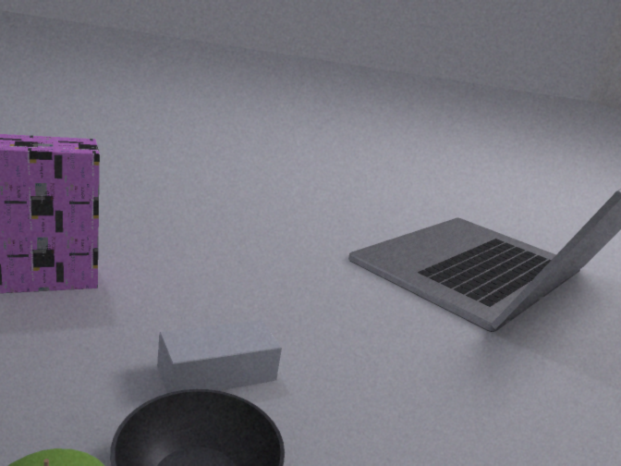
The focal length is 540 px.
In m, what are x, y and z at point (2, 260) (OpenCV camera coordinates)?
(-0.324, 0.029, 0.558)

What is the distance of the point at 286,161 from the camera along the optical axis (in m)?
1.282

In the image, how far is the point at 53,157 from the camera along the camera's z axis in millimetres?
538

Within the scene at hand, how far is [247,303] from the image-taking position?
0.637m

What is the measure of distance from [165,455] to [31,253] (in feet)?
0.951

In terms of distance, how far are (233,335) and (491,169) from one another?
1240 millimetres

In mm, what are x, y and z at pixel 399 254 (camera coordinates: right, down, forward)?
(136, 33, 823)

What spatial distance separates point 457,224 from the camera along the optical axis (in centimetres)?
100.6

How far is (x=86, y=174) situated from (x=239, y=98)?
61.36 inches

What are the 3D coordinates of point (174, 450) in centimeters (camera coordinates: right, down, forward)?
(-10.4, 16.6, 40.8)

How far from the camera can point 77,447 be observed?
401 millimetres

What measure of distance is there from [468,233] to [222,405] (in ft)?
2.155

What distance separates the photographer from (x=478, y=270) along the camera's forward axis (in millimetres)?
813

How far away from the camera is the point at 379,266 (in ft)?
2.524

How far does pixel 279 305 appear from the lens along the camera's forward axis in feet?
2.118

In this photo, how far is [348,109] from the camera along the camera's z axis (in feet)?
7.279
